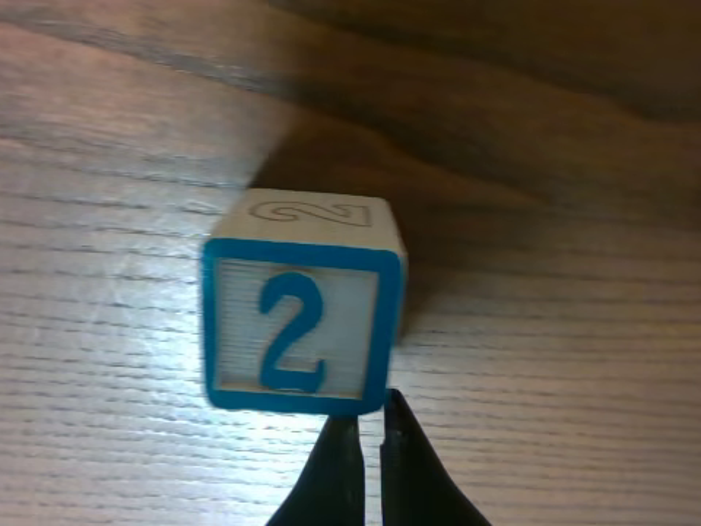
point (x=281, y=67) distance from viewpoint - 3.4 in.
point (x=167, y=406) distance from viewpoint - 4.5 in.
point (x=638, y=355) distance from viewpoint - 4.4 in.
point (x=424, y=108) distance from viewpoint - 3.5 in.
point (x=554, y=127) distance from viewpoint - 3.6 in.
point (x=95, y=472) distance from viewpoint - 4.8 in.
